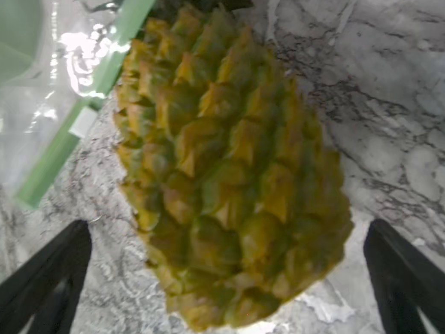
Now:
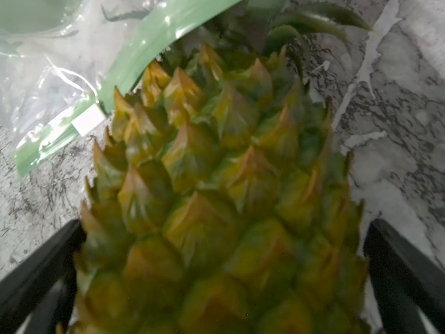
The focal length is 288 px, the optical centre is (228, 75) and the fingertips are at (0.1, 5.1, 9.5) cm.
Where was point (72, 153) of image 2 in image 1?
[82, 157]
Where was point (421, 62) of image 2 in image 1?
[304, 14]
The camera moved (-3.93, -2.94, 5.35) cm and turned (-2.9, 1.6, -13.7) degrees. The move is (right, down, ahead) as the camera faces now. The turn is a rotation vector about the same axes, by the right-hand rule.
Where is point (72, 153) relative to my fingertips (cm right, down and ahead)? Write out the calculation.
Match in image 1: (82, 157)
Lens distortion: small
With the camera's turn undone = (82, 157) rotated by (2.9, -1.6, 13.7) degrees = (60, 105)
Shift in y = 105 - 153 = -48 px
Pixels from centre = 105 - 75 = 30 px
Depth = (focal length × move down - pixels from centre × move ahead) / shift = (288 × (-2.94) - 30 × 5.35) / (-48) = (-846.72 - 160.5) / (-48) = -1007.22 / (-48) = 21.0 cm
Right of the camera ≈ -11.4 cm
Down from the camera ≈ 5.3 cm
Offset = (right, down, depth) - fingertips = (-11.4, 5.3, 21.0) - (0.1, 5.1, 9.5) = (-11.5, 0.2, 11.5) cm
Between the fingers? no
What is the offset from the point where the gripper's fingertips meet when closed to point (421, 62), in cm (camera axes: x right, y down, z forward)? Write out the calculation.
Match in image 1: (304, 14)
Lens distortion: small
With the camera's turn undone = (304, 14) rotated by (2.9, -1.6, 13.7) degrees = (310, 18)
Shift in x = 310 - 421 = -111 px
Pixels from centre = 310 - 228 = 82 px
Depth = (focal length × move right - pixels from centre × move ahead) / shift = (288 × (-3.93) - 82 × 5.35) / (-111) = (-1131.84 - 438.7) / (-111) = -1570.54 / (-111) = 14.1 cm
Right of the camera = (x - centre x) × depth / focal length = (421 - 228) × 14.1 / 288 = 9.4 cm
Down from the camera = (y - centre y) × depth / focal length = (62 - 75) × 14.1 / 288 = -0.6 cm
Offset = (right, down, depth) - fingertips = (9.4, -0.6, 14.1) - (0.1, 5.1, 9.5) = (9.3, -5.7, 4.6) cm
Between the fingers? no
